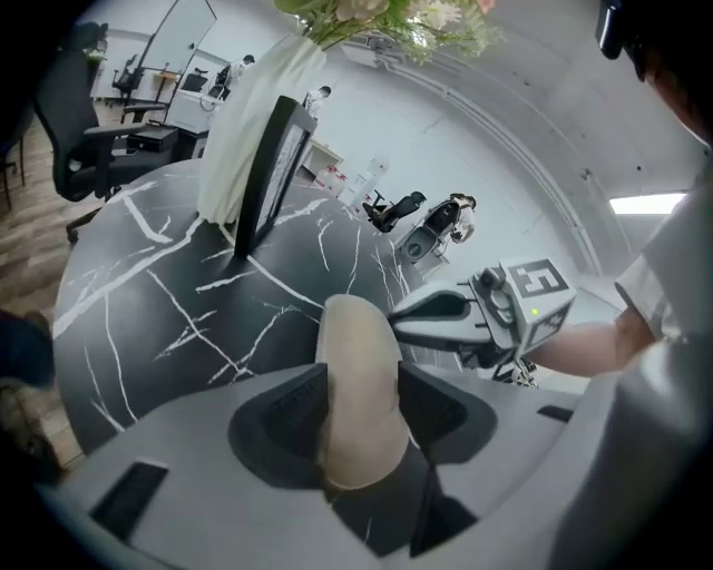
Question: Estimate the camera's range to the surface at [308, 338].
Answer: 0.16 m

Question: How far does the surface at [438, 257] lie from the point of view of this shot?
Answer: 2.50 m

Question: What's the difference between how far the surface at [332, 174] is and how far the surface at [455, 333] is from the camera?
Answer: 2.45 m

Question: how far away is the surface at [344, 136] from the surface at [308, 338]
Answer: 4.00 m

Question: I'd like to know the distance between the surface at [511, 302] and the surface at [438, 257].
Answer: 2.65 m

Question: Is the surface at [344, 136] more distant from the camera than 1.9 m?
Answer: yep

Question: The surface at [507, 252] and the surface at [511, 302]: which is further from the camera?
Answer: the surface at [507, 252]

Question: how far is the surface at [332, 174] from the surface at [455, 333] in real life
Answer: 3.18 m

